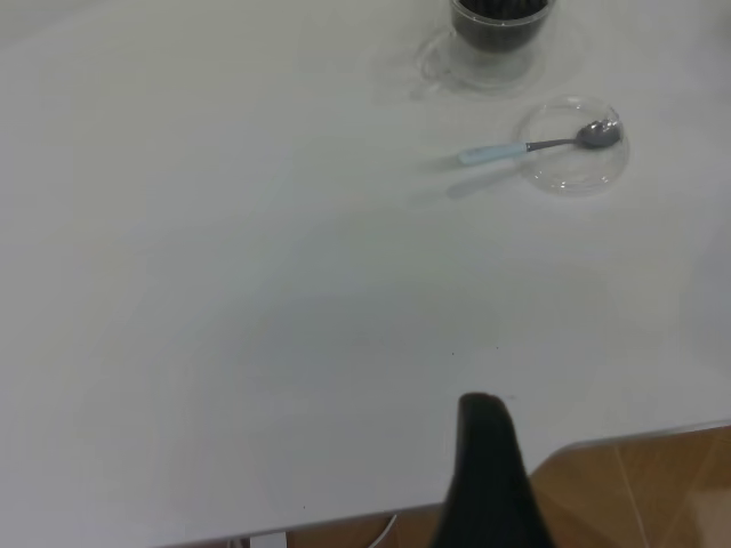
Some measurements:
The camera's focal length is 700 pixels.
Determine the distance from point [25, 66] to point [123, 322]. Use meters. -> Around 0.271 m, point to point.
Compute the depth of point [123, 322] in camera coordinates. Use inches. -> Looks like 20.0 in.
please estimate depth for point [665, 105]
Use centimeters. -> Its depth is about 57.5 cm.
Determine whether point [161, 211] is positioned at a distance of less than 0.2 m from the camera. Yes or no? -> no
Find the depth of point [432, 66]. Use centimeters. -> Looks like 60.1 cm.
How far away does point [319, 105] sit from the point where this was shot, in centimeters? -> The depth is 58.8 cm.
